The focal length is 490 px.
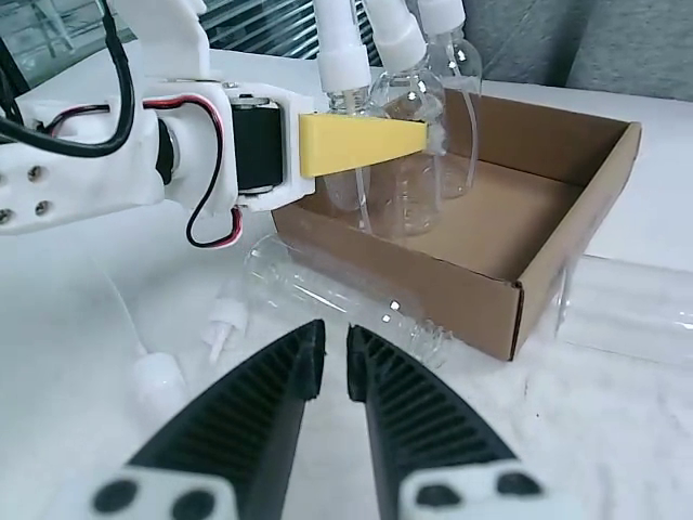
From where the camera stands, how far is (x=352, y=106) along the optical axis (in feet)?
0.724

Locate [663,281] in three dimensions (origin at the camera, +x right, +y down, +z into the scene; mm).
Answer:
(163, 11, 262)

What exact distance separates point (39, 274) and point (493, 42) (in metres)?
0.406

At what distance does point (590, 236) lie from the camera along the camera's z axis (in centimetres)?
27.8

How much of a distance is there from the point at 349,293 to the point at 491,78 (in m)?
0.288

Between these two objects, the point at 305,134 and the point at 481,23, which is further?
the point at 481,23

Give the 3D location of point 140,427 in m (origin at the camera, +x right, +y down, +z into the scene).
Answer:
(-0.106, 0.082, 0.240)

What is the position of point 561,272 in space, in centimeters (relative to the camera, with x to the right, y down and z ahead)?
(10.4, 0.6, 24.9)

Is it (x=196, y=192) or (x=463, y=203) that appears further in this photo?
(x=463, y=203)

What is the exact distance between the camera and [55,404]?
255 mm

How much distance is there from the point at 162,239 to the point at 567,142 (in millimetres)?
277

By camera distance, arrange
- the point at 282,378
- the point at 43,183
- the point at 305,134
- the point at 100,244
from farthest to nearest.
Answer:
the point at 100,244 → the point at 305,134 → the point at 43,183 → the point at 282,378

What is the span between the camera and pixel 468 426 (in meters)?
0.093

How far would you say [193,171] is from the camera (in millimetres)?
189

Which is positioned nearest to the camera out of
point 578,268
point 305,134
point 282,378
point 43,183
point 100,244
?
point 282,378

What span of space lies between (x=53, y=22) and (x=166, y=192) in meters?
0.689

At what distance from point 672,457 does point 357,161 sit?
0.181 metres

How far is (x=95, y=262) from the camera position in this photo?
1.094 ft

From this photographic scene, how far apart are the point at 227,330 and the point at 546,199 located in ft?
0.711

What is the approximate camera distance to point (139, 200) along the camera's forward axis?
174mm

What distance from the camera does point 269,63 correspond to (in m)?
0.552

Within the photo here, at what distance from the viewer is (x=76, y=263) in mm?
335

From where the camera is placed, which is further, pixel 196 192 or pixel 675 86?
pixel 675 86
